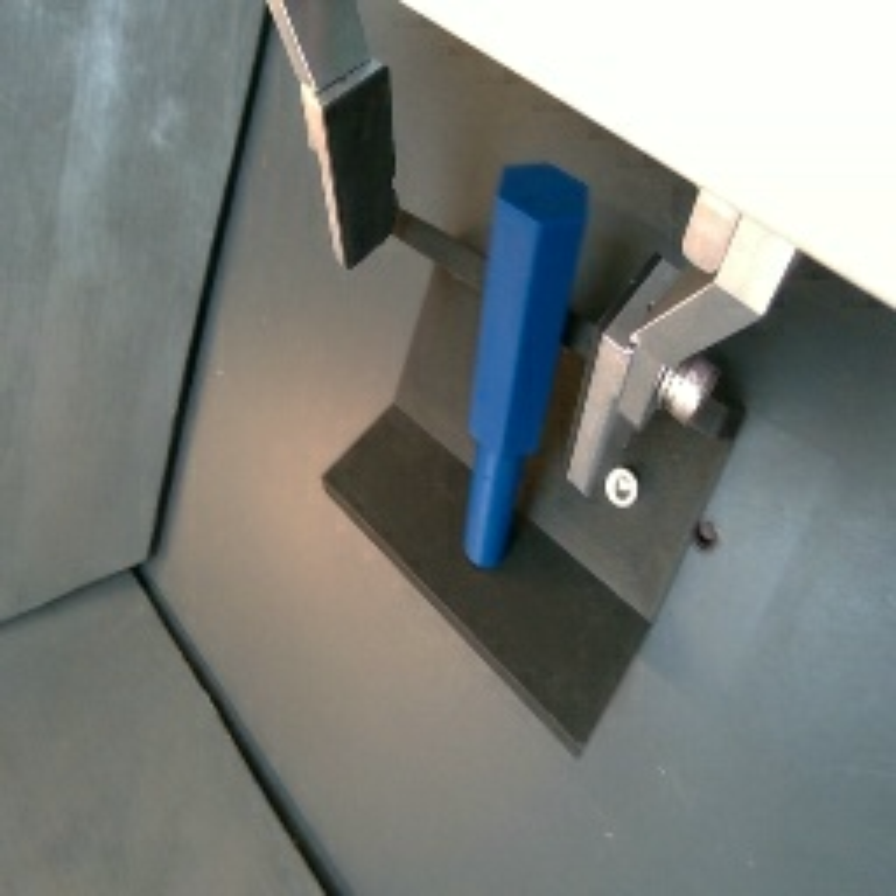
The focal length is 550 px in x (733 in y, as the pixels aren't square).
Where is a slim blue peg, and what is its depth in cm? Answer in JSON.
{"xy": [540, 211], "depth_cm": 11.5}
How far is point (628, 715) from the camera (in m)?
0.186
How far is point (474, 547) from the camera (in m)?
0.184
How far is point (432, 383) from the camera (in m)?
0.221
